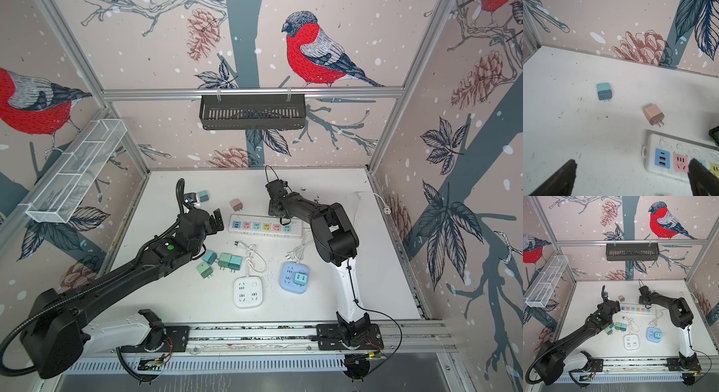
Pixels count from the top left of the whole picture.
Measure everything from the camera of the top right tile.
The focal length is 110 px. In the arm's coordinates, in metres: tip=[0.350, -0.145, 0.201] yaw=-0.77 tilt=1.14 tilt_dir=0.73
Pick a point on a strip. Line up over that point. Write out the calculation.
Strip: pixel (679, 162)
Spot straight below the gripper: (616, 185)
Offset right in the picture: about 0.136 m
Offset up in the picture: about 0.037 m
Picture right, in the arm's axes = (cos(yaw), sin(yaw)) = (cos(-0.77), sin(-0.77)) = (0.718, -0.696)
Picture up, in the arm's axes = (-sin(yaw), cos(yaw)) = (0.696, 0.718)
Move = offset right * picture right + offset up * picture up = 0.136 * (0.718, -0.696) + 0.037 * (0.696, 0.718) = (0.123, -0.068) m
Target = tip + move = (0.350, -0.145) + (0.123, -0.068) = (0.473, -0.213) m
Distance to move = sqrt(0.123^2 + (-0.068)^2) = 0.141 m
Lined up to begin with (within 0.02 m)? 0.141 >= 0.02, so no
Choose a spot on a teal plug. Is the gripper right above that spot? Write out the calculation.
Teal plug: pixel (604, 91)
Spot straight below the gripper: (616, 185)
Offset right in the picture: about -0.054 m
Offset up in the picture: about 0.215 m
Picture right, in the arm's axes = (cos(yaw), sin(yaw)) = (cos(-0.77), sin(-0.77)) = (0.718, -0.696)
Picture up, in the arm's axes = (-sin(yaw), cos(yaw)) = (0.696, 0.718)
Move = offset right * picture right + offset up * picture up = -0.054 * (0.718, -0.696) + 0.215 * (0.696, 0.718) = (0.111, 0.192) m
Target = tip + move = (0.350, -0.145) + (0.111, 0.192) = (0.461, 0.047) m
Distance to move = sqrt(0.111^2 + 0.192^2) = 0.222 m
Lined up (within 0.02 m)? 0.222 >= 0.02, so no
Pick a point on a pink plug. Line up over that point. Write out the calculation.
Pink plug: pixel (653, 114)
Spot straight below the gripper: (616, 185)
Offset right in the picture: about 0.091 m
Offset up in the picture: about 0.149 m
Picture right, in the arm's axes = (cos(yaw), sin(yaw)) = (cos(-0.77), sin(-0.77)) = (0.718, -0.696)
Picture up, in the arm's axes = (-sin(yaw), cos(yaw)) = (0.696, 0.718)
Move = offset right * picture right + offset up * picture up = 0.091 * (0.718, -0.696) + 0.149 * (0.696, 0.718) = (0.169, 0.044) m
Target = tip + move = (0.350, -0.145) + (0.169, 0.044) = (0.519, -0.101) m
Distance to move = sqrt(0.169^2 + 0.044^2) = 0.175 m
Lined up to begin with (within 0.02 m)? 0.175 >= 0.02, so no
